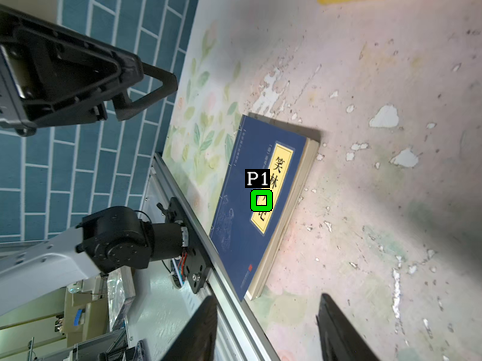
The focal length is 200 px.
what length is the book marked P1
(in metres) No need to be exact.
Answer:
Estimated 0.19 metres.
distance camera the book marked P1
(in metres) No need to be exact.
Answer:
Depth: 0.24 metres.
